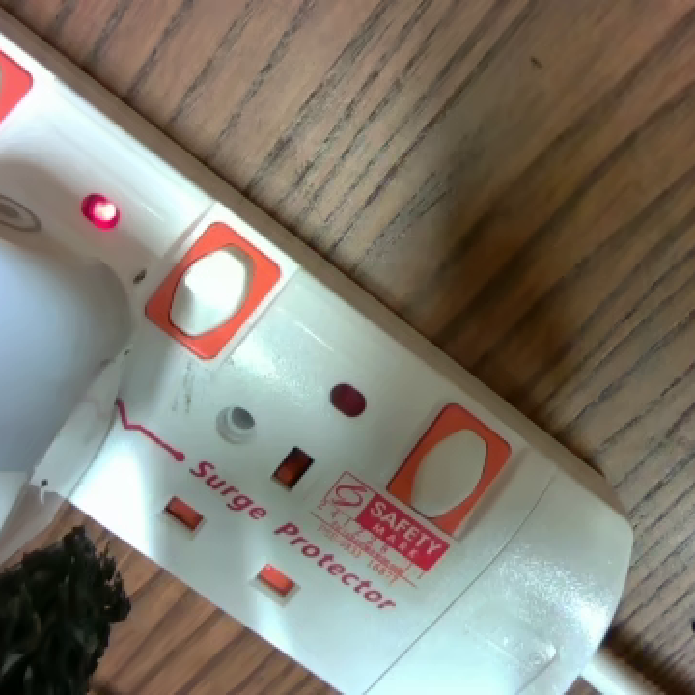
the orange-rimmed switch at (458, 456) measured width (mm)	16
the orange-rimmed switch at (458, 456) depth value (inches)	5
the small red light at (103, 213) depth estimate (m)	0.11
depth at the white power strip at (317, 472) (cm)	12
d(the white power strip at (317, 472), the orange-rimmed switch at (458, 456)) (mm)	27
